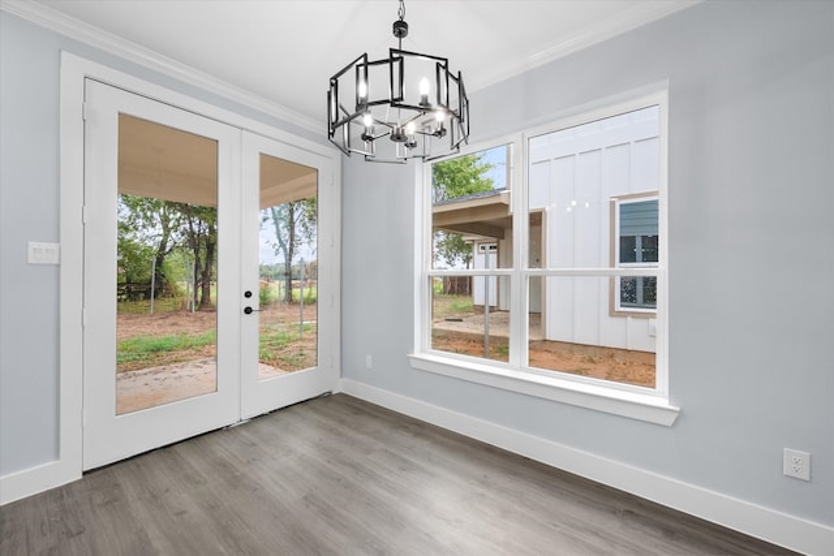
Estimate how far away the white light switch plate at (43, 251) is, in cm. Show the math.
Edge pixels: (26, 253), (60, 253)
Physical size ≈ 19.5 cm
Apparent size = 60 − 26 = 34 px
Focal length ≈ 360 px
Distance from the camera = focal length × physical size / apparent size = 360 × 19.5 / 34 = 206.5 cm
